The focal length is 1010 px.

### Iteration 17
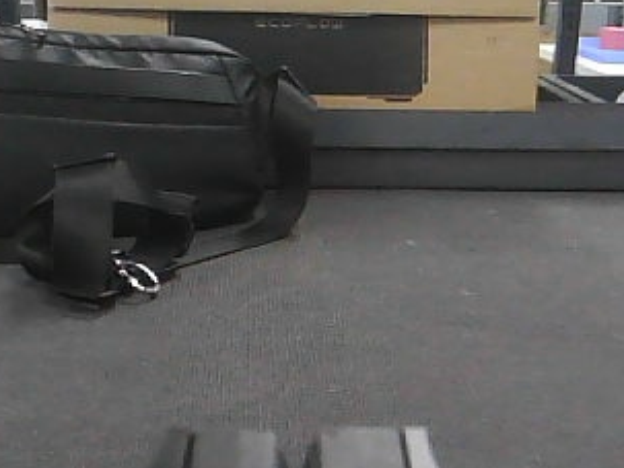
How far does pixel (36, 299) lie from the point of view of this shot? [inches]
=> 25.9
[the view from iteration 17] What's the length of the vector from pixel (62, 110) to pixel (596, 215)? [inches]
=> 17.8
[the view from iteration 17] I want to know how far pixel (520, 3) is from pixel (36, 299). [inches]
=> 20.2

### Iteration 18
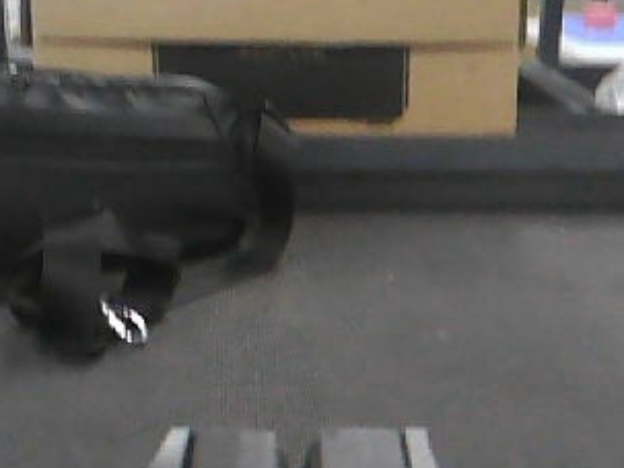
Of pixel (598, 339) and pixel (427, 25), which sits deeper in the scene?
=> pixel (427, 25)
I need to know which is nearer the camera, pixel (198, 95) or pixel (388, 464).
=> pixel (388, 464)
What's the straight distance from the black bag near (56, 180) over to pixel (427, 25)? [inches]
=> 14.6
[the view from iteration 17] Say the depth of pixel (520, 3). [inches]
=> 36.1
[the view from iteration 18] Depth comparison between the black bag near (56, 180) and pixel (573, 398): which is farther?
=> black bag near (56, 180)
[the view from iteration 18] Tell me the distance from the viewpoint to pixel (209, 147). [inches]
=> 31.9
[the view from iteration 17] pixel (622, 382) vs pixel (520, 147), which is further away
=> pixel (520, 147)
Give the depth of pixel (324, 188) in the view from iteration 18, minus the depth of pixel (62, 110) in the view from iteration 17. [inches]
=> 7.4
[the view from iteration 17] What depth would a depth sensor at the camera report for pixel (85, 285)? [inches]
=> 24.8
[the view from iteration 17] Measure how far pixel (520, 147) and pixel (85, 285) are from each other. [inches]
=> 18.0
